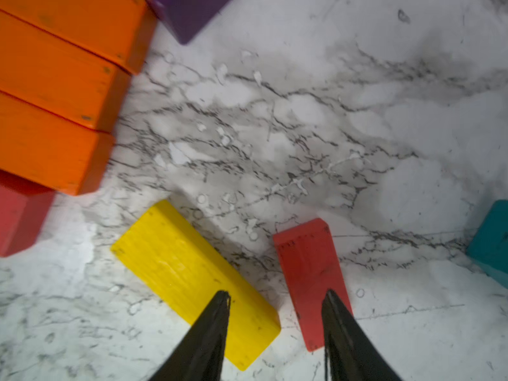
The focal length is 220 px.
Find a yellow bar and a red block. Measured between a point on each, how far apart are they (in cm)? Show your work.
Yellow bar: pixel (161, 248), depth ≈ 10.3 cm
Red block: pixel (305, 245), depth ≈ 11.2 cm
Difference across the image ≈ 7.0 cm
Depth difference = 11.2 - 10.3 = 0.9 cm
Total distance = sqrt(difference across the image^2 + depth difference^2) = sqrt(7.0^2 + 0.9^2) = 7.1 cm
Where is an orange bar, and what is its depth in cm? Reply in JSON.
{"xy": [30, 143], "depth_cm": 9.4}
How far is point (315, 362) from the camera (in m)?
0.13
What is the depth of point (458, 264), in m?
0.14
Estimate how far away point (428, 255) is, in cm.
13.8
